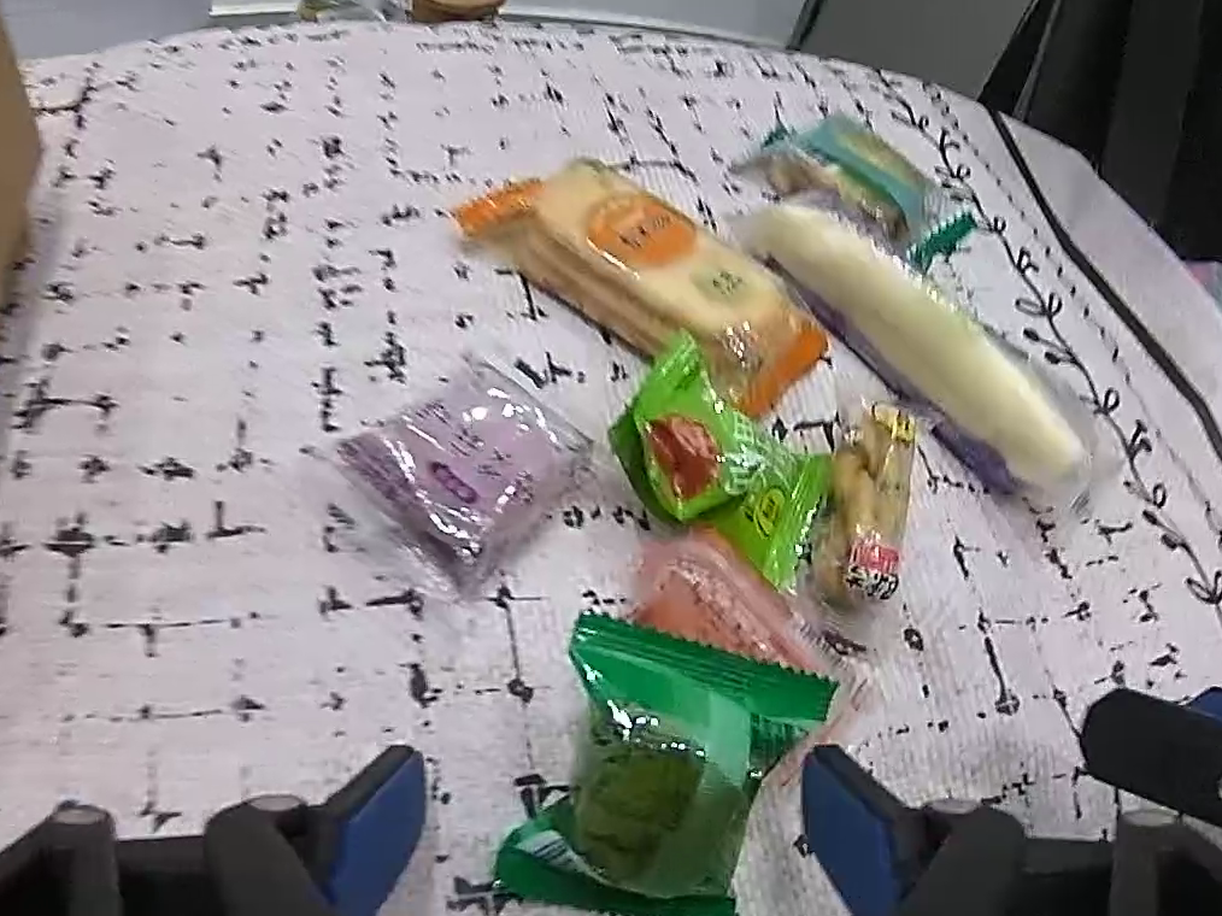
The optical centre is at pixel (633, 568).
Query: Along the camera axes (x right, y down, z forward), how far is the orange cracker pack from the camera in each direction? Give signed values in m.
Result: (0.006, -0.078, 0.232)
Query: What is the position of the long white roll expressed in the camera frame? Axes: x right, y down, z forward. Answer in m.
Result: (0.085, -0.060, 0.239)
